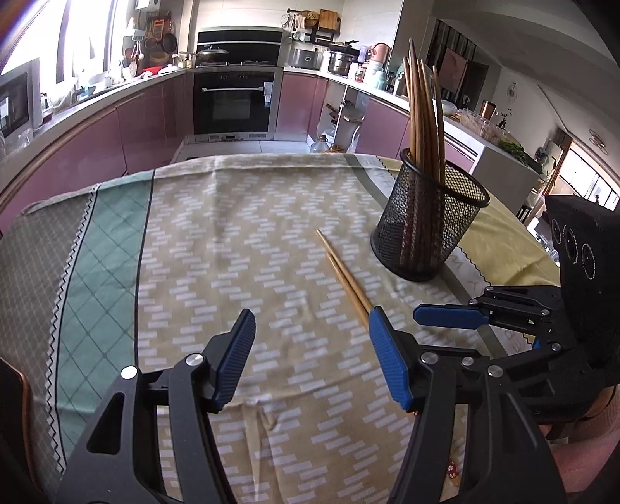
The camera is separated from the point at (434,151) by 0.189 m.
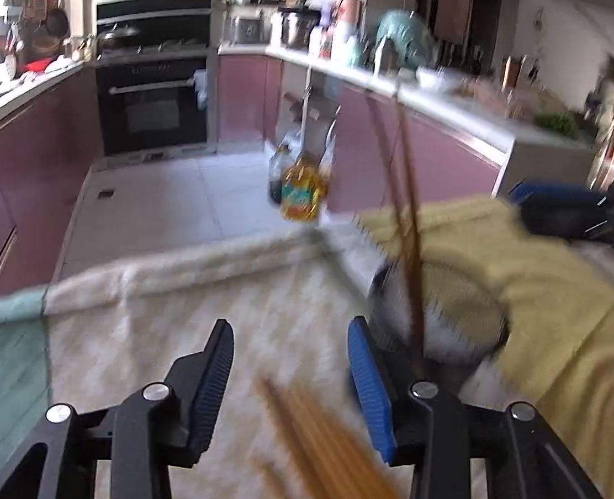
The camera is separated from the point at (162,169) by 2.083 m.
